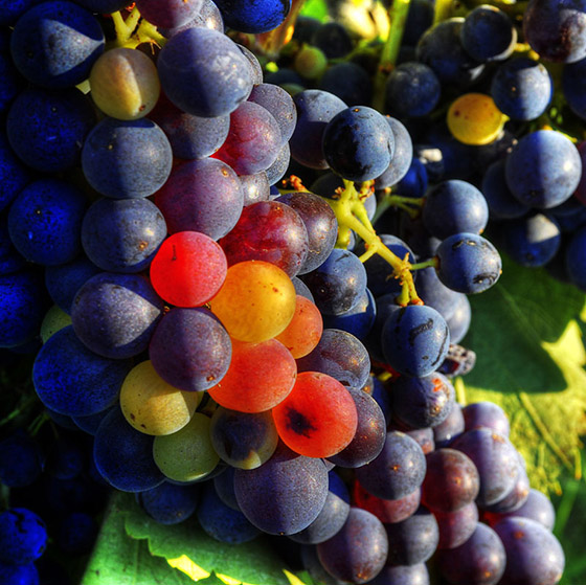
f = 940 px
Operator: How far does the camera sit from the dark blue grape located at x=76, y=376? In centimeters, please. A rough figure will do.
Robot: 15
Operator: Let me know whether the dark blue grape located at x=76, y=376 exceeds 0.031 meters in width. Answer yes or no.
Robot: No.
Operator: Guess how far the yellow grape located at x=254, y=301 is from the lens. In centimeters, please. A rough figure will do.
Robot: 14
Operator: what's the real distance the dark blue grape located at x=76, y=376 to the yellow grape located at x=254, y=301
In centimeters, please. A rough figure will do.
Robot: 3
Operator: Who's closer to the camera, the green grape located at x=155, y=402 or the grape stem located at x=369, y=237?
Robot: green grape
